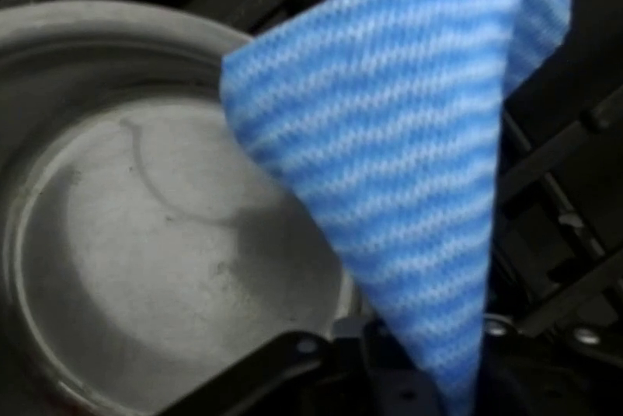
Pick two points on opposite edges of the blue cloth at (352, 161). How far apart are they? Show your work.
Physical span ≈ 5.4 cm
Edge pixels: (234, 132), (495, 198)
Span in the image = sqrt((495 - 234)^2 + (198 - 132)^2) = 269 px
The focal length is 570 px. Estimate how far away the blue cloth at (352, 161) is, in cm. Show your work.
Depth = focal length * physical span / span in the image = 570 * 5.4 / 269 = 11.4 cm
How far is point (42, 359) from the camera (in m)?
0.197
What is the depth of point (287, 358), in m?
0.115
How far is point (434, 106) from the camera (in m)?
0.106
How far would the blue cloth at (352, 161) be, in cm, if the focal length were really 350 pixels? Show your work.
Depth = focal length * physical span / span in the image = 350 * 5.4 / 269 = 7.0 cm
